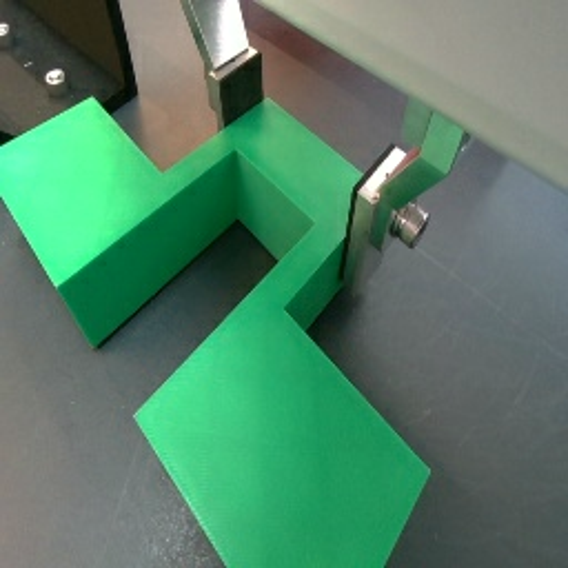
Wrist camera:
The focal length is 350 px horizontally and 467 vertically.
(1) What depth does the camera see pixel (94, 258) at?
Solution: I'd say 12.0 centimeters.
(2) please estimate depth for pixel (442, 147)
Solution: 9.4 centimeters.
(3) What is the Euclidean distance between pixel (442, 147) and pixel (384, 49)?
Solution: Straight line: 3.5 centimeters.
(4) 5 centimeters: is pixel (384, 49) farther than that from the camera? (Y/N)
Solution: Y
